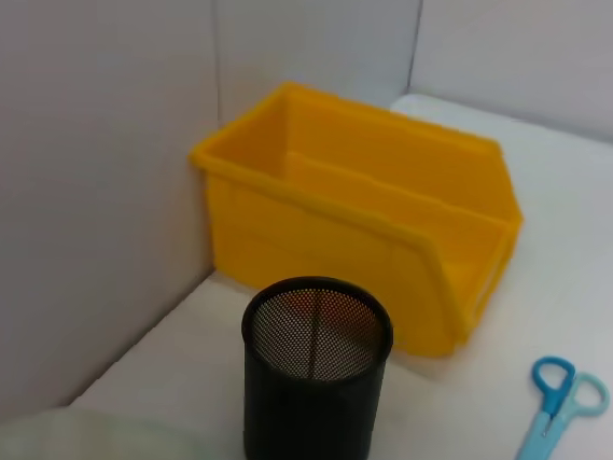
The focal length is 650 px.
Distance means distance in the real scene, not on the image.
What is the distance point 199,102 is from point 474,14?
434 millimetres

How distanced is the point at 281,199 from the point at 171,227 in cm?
8.6

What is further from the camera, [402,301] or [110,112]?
[402,301]

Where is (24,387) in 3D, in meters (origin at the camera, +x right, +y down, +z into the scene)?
(-0.167, 0.093, 0.387)

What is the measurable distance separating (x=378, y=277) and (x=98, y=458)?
8.12 inches

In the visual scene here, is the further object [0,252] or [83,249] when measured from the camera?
[83,249]

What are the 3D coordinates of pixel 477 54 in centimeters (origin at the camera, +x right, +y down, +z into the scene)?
(20.1, -20.7, 78.7)

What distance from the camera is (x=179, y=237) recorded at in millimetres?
484

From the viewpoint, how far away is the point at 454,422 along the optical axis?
0.437m

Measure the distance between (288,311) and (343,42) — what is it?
1.126ft

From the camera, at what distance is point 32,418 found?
349 millimetres

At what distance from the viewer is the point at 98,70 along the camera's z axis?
0.360 metres

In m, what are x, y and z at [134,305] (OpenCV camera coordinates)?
(-0.121, 0.053, 0.461)

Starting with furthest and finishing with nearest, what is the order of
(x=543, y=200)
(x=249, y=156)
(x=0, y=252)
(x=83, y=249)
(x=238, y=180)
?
(x=543, y=200), (x=249, y=156), (x=238, y=180), (x=83, y=249), (x=0, y=252)

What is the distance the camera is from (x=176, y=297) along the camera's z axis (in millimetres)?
506

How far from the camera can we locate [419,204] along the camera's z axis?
541 mm

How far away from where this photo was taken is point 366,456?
1.331 feet

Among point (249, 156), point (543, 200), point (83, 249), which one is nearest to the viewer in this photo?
point (83, 249)

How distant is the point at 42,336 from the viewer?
1.267 feet

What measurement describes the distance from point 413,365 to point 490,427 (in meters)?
0.067

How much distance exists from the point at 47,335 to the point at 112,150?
0.384 feet

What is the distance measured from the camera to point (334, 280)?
1.270 feet

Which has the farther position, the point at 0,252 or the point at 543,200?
the point at 543,200
